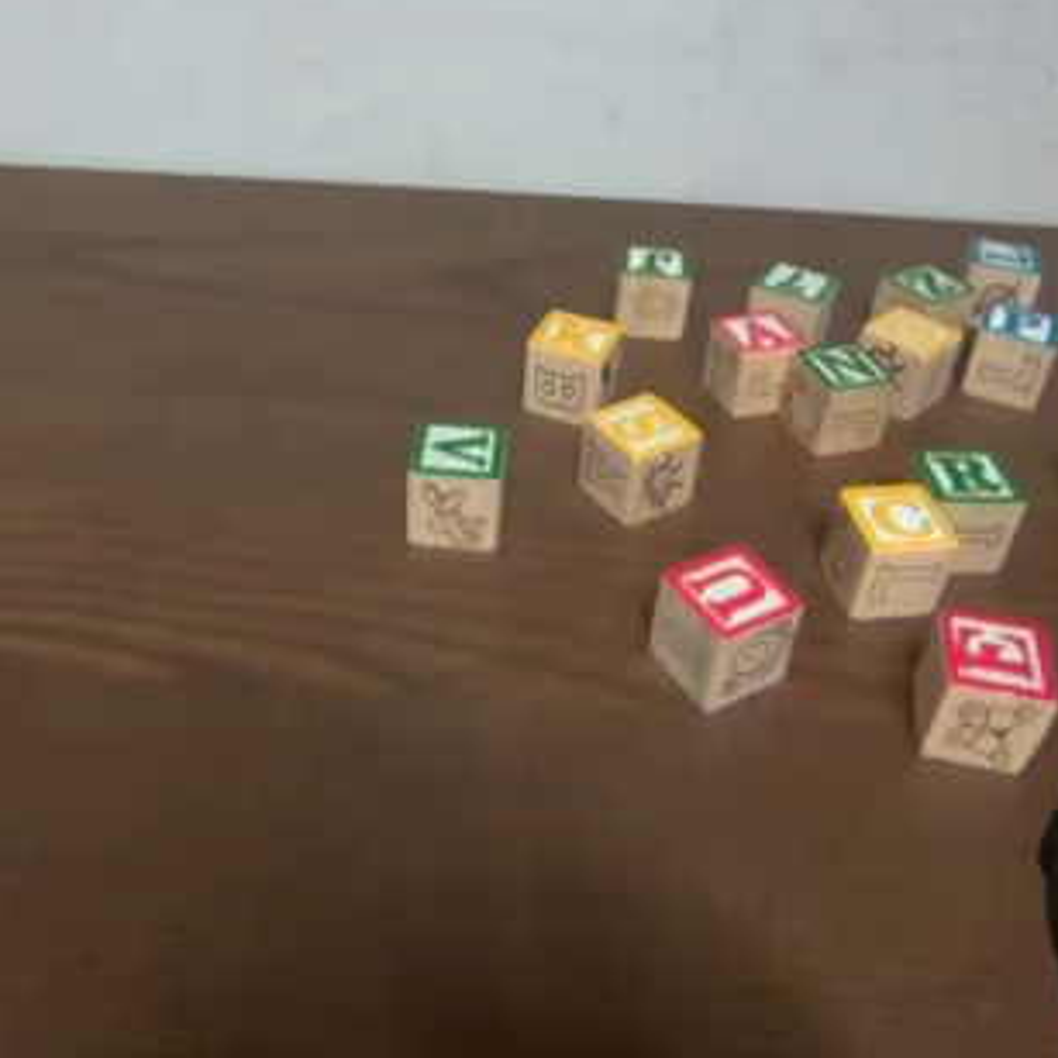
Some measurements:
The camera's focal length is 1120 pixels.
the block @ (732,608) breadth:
1.8 in
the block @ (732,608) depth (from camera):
12.3 in
